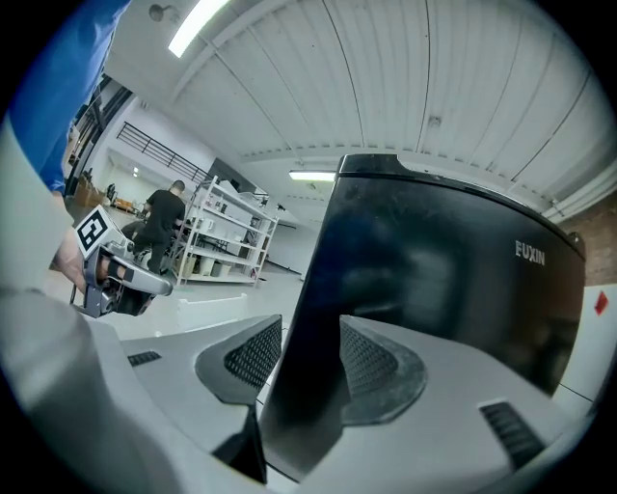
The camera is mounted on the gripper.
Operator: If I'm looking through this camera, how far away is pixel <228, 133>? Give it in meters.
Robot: Approximately 2.145 meters.
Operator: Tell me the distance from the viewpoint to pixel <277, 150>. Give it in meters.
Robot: Roughly 2.424 meters.
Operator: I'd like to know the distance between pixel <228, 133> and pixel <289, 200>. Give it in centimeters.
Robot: Straight line: 246.9 centimeters.
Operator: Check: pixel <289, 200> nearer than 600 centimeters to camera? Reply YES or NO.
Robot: YES
